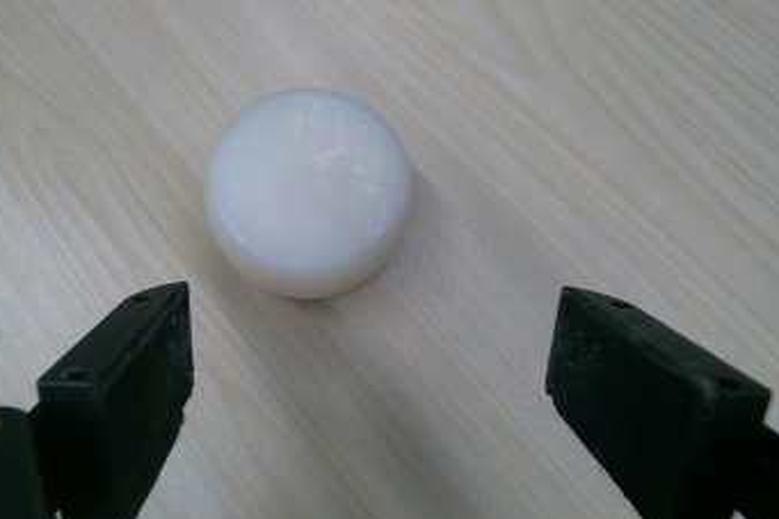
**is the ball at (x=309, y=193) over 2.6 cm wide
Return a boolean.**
true

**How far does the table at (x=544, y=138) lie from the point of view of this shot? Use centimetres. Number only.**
19.3

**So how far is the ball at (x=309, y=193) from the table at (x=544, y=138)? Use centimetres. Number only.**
10.5

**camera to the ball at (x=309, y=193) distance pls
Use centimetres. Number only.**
14.8

